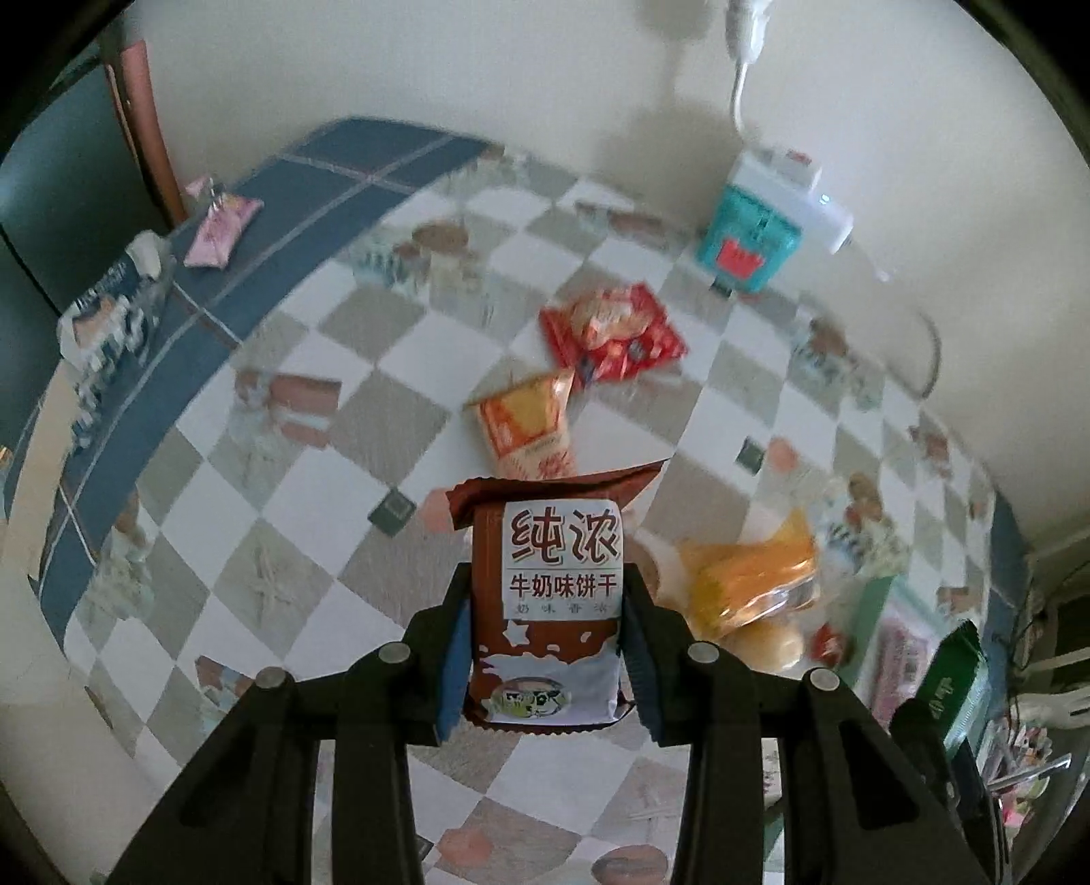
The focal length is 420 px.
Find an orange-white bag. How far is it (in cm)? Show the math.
Location: (532, 423)
Edges: (481, 425), (568, 424)
Apparent size = √((568 - 481)² + (425 - 424)²) = 87 px
Real size ≈ 4.8 cm
Distance from the camera = focal length × real size / apparent size = 420 × 4.8 / 87 = 23.2 cm
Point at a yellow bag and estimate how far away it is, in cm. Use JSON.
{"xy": [750, 572], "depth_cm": 19.8}
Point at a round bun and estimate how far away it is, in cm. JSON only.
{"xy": [770, 644], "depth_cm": 19.8}
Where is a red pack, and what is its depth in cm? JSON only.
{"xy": [607, 334], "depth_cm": 26.1}
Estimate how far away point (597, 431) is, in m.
0.27
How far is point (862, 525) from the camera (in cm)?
27.3
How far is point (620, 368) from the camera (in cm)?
27.3
